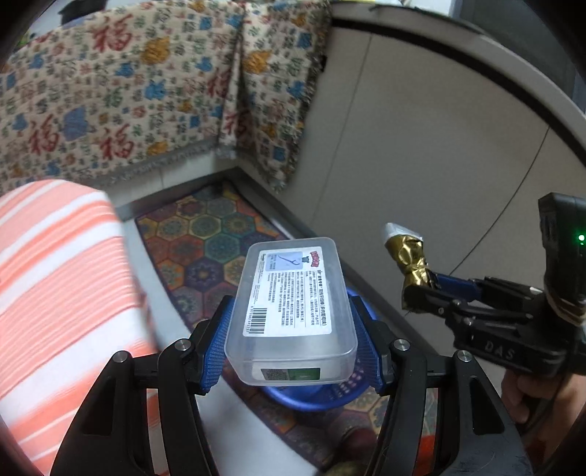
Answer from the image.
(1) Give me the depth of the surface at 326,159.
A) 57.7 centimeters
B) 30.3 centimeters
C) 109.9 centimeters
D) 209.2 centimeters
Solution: A)
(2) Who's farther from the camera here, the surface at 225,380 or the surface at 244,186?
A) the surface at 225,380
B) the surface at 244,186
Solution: B)
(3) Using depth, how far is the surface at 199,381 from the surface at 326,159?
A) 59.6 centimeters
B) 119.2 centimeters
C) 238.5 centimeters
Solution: A)
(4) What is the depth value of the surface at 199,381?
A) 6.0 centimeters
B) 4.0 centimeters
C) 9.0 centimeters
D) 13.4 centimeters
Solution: A)
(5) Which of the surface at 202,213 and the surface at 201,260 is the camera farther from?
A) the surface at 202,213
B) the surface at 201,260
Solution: A)
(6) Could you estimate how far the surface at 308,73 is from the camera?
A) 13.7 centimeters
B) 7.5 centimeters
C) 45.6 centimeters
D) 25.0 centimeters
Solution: C)
